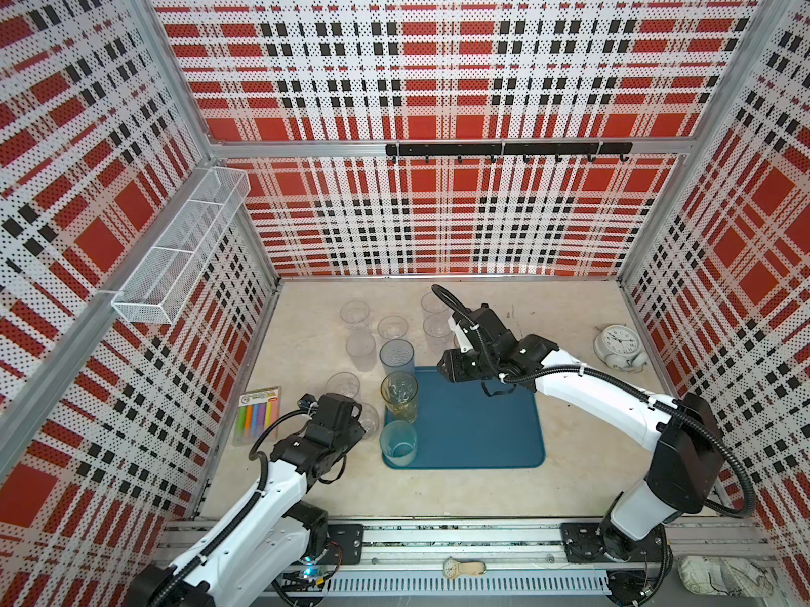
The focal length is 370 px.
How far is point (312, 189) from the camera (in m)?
1.02
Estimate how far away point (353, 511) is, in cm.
79.7
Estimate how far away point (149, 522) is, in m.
0.73
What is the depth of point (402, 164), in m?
0.97
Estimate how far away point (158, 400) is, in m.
0.76
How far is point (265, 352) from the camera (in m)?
1.07
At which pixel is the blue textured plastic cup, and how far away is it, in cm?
(396, 354), 94.2 cm
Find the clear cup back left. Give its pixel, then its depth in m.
(391, 327), 1.081 m
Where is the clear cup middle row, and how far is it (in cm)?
(392, 327), 108.2 cm
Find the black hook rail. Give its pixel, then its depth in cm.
(493, 150), 89.6 cm
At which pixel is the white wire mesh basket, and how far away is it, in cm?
(162, 283), 70.7 cm
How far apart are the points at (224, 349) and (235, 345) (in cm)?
5.5
